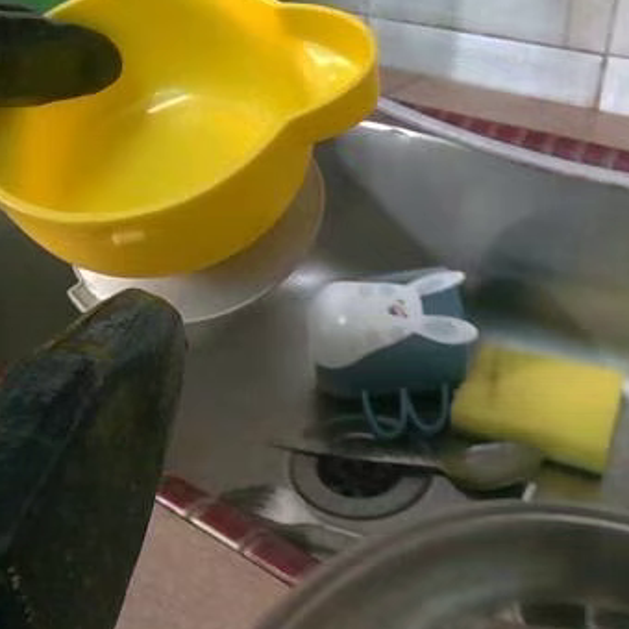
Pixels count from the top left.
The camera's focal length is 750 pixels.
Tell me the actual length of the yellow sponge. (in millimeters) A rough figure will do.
Approximately 94 mm
